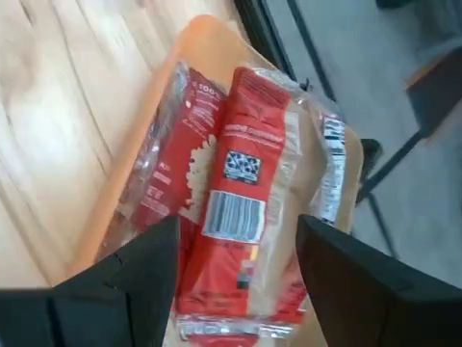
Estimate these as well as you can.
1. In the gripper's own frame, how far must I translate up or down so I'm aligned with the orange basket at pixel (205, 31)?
It's 72 millimetres up in the gripper's frame.
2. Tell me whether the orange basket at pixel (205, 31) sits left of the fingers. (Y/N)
Y
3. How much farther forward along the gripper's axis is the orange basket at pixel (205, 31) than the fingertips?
I'd say 121 millimetres.
